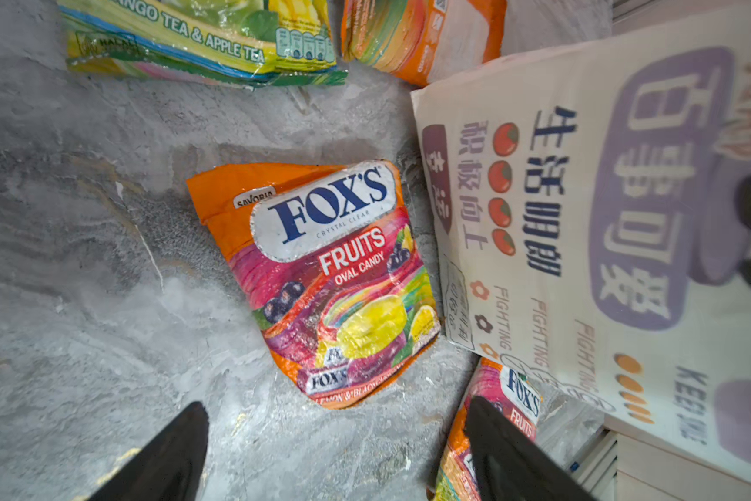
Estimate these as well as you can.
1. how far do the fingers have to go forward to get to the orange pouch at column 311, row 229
8.1 cm more.
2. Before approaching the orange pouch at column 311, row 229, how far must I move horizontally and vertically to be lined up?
That's 1.4 cm to the left and 2.4 cm up.
